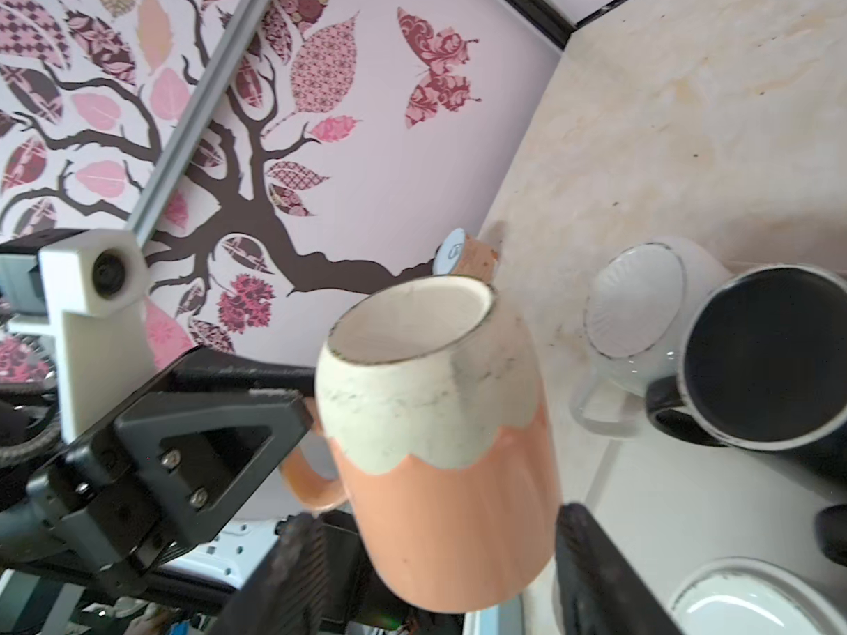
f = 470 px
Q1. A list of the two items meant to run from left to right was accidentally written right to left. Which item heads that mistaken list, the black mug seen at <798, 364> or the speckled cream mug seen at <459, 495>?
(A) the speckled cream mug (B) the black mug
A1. (B)

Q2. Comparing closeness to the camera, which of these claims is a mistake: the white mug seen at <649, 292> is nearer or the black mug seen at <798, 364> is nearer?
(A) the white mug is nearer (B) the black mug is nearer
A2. (A)

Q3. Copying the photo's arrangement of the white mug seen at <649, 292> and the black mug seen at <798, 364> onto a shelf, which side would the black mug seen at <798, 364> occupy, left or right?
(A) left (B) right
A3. (B)

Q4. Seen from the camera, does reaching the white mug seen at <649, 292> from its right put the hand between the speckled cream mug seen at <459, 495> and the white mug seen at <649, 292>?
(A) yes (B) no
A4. (B)

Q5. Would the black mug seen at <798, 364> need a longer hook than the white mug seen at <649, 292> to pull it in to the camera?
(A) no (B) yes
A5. (A)

